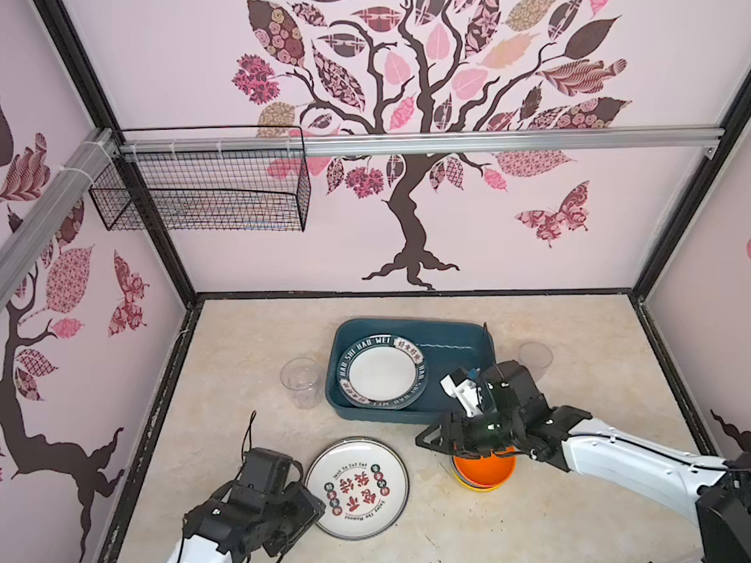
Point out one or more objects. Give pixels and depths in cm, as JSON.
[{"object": "clear cup", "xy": [301, 374], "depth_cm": 104.7}, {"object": "yellow plastic bowl", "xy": [474, 488], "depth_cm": 84.9}, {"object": "black wire basket", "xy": [131, 193], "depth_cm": 99.6}]
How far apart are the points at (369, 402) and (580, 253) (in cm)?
65.6
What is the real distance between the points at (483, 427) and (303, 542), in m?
0.40
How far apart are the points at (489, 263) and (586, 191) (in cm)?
28.0
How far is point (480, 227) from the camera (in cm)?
115.1
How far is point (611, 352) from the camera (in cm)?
110.6
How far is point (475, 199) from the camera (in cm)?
108.2
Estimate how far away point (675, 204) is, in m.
1.08
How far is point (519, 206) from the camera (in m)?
1.10
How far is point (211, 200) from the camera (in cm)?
107.1
